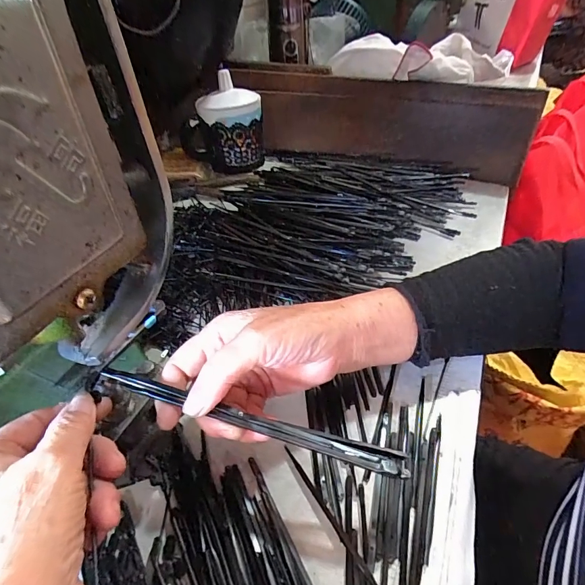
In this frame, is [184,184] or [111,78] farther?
[184,184]

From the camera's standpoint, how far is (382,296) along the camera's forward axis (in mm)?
272

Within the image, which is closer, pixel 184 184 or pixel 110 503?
pixel 110 503

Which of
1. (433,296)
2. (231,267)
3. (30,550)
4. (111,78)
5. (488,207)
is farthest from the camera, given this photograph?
(488,207)

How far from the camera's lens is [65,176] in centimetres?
15.0

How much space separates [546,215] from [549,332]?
52.1 centimetres

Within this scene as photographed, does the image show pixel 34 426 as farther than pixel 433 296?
No

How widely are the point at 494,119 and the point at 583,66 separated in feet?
5.361

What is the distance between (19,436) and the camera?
18.8 centimetres

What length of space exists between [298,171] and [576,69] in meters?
1.737

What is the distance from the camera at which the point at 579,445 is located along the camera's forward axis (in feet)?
2.111

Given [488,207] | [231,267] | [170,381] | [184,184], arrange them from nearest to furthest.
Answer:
[170,381] < [231,267] < [488,207] < [184,184]

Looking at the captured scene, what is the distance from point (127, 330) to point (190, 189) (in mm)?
358

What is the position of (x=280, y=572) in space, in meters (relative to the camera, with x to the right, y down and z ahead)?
(-0.007, 0.156, 0.217)

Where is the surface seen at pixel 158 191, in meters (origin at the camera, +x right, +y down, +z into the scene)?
(-0.080, -0.060, 0.232)

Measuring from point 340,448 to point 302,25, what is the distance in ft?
2.253

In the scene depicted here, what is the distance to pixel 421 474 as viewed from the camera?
0.252 metres

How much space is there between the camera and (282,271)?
15.13 inches

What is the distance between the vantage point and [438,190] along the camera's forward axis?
0.505m

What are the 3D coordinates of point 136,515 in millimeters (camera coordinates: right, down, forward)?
(-99, 141, 245)

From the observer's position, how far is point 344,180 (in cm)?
53.1

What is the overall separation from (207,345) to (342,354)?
0.088m

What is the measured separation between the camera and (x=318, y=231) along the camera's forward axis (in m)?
0.423
